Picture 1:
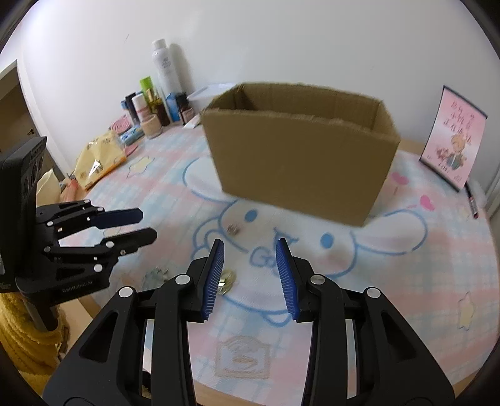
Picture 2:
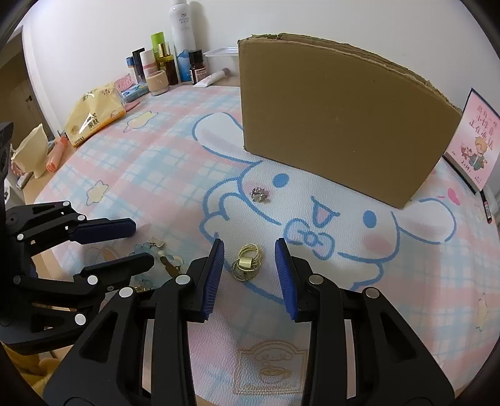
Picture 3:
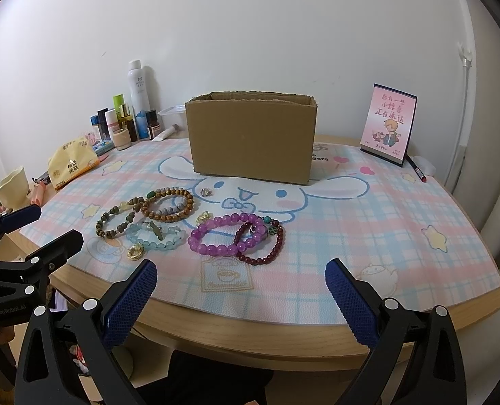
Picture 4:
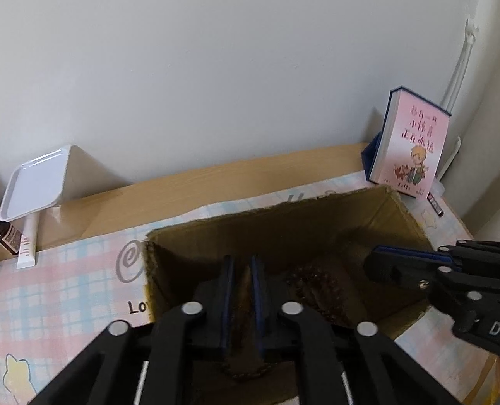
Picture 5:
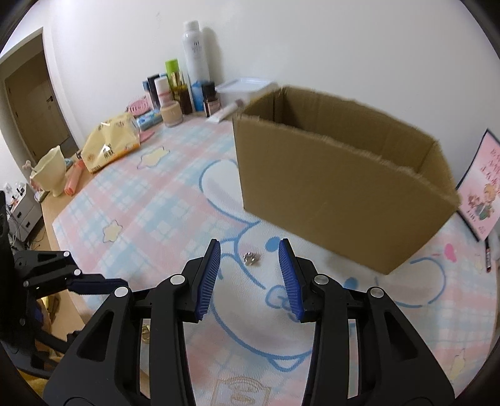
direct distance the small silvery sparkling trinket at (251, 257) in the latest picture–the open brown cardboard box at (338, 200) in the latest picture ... 99 mm
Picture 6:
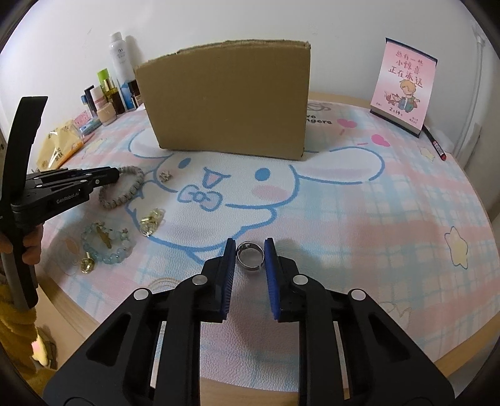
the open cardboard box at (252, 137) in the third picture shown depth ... 266 mm
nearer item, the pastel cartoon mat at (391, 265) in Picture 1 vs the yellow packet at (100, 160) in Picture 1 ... The pastel cartoon mat
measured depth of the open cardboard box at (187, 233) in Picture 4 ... 120 mm
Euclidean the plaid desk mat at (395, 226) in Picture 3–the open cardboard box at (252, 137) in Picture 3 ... 217 mm
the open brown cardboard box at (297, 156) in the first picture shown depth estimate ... 157 mm
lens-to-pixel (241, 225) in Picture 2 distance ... 148 mm
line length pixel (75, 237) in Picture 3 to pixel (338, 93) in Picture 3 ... 568 mm
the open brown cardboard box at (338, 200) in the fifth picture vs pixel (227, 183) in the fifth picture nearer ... The open brown cardboard box at (338, 200) in the fifth picture
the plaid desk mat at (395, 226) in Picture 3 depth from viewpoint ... 215 mm
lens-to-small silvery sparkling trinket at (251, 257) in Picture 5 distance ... 181 mm
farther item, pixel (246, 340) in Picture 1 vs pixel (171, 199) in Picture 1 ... Pixel (171, 199) in Picture 1
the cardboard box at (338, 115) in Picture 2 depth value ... 120 mm
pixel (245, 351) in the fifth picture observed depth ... 121 mm
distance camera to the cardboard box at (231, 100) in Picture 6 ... 156 mm
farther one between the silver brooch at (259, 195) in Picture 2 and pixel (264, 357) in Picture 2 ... The silver brooch at (259, 195) in Picture 2
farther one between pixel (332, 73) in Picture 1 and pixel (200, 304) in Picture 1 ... Pixel (332, 73) in Picture 1
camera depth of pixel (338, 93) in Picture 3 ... 440 mm
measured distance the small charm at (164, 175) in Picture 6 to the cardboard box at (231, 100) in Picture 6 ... 106 mm
